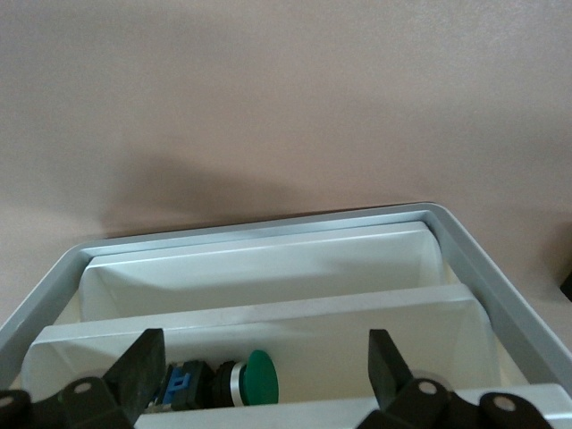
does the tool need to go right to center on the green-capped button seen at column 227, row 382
no

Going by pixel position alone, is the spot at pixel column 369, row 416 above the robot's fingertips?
no

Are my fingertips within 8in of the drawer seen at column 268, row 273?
yes

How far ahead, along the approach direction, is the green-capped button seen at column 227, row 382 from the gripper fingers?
31mm

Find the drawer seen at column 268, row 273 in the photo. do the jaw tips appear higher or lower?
lower

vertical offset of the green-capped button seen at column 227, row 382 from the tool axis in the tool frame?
down 35mm

